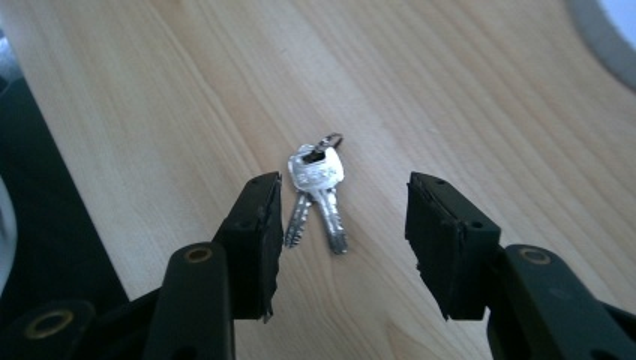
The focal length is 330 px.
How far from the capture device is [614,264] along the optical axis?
15.1cm

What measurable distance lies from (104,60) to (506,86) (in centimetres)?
22.5

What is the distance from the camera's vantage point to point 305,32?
0.184 metres

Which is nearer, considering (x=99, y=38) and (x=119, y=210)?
(x=119, y=210)

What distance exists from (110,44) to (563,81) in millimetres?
253

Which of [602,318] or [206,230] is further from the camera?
[206,230]

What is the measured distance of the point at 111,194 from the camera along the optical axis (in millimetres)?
171

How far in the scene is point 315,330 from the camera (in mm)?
153

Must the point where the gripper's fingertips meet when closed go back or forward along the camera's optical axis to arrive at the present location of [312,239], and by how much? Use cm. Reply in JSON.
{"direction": "forward", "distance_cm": 4.9}

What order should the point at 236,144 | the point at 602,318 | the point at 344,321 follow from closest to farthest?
1. the point at 602,318
2. the point at 344,321
3. the point at 236,144

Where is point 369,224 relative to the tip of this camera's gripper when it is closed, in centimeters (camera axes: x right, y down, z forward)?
(1.7, 1.5, 4.9)

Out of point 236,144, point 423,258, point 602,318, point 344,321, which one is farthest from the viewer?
point 236,144

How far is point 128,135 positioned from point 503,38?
0.694ft

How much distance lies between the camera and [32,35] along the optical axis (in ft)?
0.637

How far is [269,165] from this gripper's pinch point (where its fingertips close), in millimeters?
68

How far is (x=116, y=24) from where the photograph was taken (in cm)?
19.2

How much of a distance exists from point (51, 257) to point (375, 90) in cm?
23.9

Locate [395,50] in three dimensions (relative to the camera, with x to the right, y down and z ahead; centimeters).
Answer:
(4.3, -7.1, 17.9)

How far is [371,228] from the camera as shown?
6.32 inches

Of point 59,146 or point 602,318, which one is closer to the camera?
point 602,318

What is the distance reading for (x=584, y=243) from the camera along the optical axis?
0.154 m

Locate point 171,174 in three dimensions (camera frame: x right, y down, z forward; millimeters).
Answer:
(-77, -3, 172)

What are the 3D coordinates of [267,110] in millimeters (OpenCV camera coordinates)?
(-27, -37, 176)

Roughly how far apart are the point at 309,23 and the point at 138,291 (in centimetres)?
16.9

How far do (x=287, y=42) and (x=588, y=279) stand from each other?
0.631ft

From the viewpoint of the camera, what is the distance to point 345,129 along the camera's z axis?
0.171 metres

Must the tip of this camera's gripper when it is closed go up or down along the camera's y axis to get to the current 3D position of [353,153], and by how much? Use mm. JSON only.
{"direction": "up", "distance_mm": 20}
